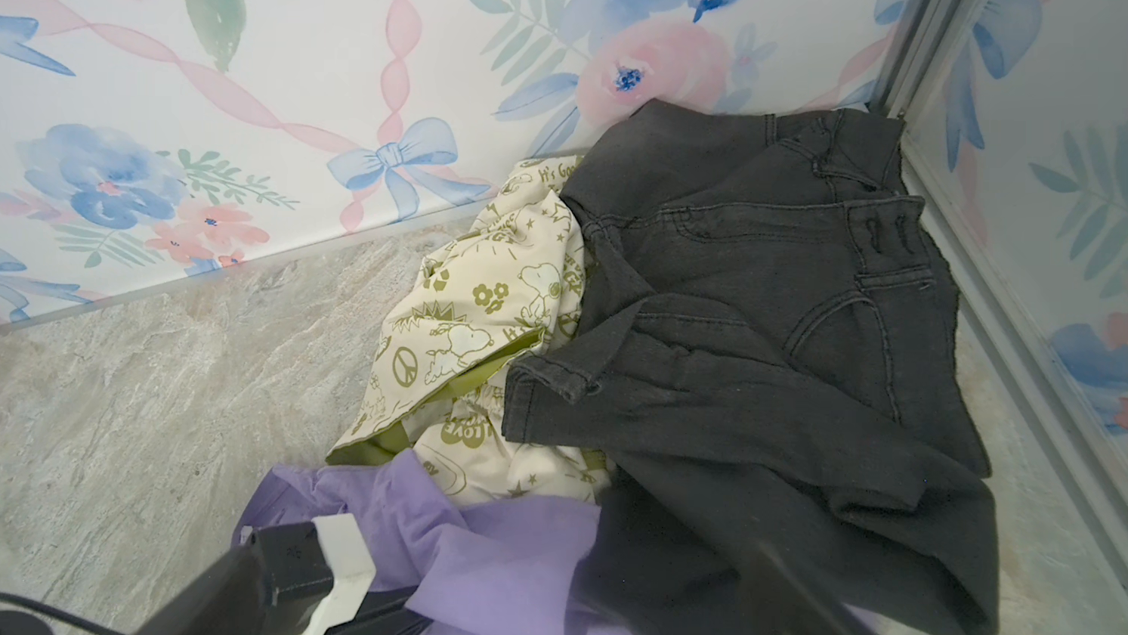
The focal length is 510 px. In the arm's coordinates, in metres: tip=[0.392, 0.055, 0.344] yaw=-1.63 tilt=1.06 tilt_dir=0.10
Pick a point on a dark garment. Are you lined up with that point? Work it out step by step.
Dark garment: at (758, 316)
Where the gripper would land if it went straight down: (606, 609)
Gap right in the picture ~ 0.124 m
Gap up in the picture ~ 0.172 m
Picture right, in the arm's axes = (cos(yaw), sin(yaw)) = (cos(-1.63), sin(-1.63)) = (-0.059, -0.998)
Picture up, in the arm's axes = (-sin(yaw), cos(yaw)) = (0.998, -0.059)
Move = gap right * picture right + gap up * picture up = 0.124 * (-0.059, -0.998) + 0.172 * (0.998, -0.059) = (0.164, -0.134) m
Goal = tip + move = (0.392, 0.055) + (0.164, -0.134) = (0.556, -0.079) m
Length of the move = sqrt(0.164**2 + (-0.134)**2) = 0.212 m
Lined up (within 0.02 m)? 0.212 >= 0.02, so no
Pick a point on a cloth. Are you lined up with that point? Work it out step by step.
Cloth: at (499, 584)
Where the gripper would land if it went straight down: (606, 609)
Gap right in the picture ~ -0.056 m
Gap up in the picture ~ 0.011 m
Picture right, in the arm's axes = (cos(yaw), sin(yaw)) = (cos(-1.63), sin(-1.63)) = (-0.059, -0.998)
Picture up, in the arm's axes = (-sin(yaw), cos(yaw)) = (0.998, -0.059)
Move = gap right * picture right + gap up * picture up = -0.056 * (-0.059, -0.998) + 0.011 * (0.998, -0.059) = (0.014, 0.055) m
Goal = tip + move = (0.392, 0.055) + (0.014, 0.055) = (0.406, 0.110) m
Length of the move = sqrt(0.014**2 + 0.055**2) = 0.057 m
Lined up (within 0.02 m)? 0.057 >= 0.02, so no
